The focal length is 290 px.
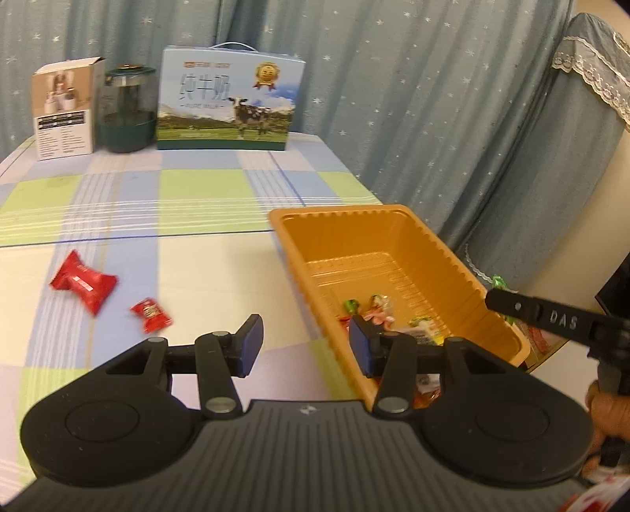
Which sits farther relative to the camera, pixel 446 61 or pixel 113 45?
pixel 446 61

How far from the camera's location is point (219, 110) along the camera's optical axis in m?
0.50

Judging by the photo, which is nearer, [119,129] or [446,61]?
[119,129]

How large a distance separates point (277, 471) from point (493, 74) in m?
1.22

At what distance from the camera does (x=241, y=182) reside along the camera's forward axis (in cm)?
47.3

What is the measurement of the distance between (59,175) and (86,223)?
178 millimetres

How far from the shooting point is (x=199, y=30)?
48.1 centimetres

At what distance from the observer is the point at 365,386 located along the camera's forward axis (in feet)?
0.62

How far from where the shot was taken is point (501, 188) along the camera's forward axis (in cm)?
110.1

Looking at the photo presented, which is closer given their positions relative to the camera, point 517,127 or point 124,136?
point 124,136

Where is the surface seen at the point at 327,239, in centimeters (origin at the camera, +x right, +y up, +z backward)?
(2.5, 1.2, -36.3)

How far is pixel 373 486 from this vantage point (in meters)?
0.04

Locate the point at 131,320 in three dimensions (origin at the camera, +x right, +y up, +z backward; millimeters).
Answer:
(-170, -69, -242)

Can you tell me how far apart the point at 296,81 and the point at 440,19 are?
2.070 feet

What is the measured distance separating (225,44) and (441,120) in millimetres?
818

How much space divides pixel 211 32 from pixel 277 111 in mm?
259

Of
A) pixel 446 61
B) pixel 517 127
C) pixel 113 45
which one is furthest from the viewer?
pixel 517 127

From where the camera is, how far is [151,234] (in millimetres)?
332

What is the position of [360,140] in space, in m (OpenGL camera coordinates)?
(0.171, 0.345, -0.884)

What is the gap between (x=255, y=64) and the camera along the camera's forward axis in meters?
0.46

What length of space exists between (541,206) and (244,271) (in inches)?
44.97

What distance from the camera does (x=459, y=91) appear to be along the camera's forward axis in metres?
0.86

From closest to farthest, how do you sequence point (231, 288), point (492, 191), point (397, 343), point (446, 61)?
point (397, 343) → point (231, 288) → point (446, 61) → point (492, 191)
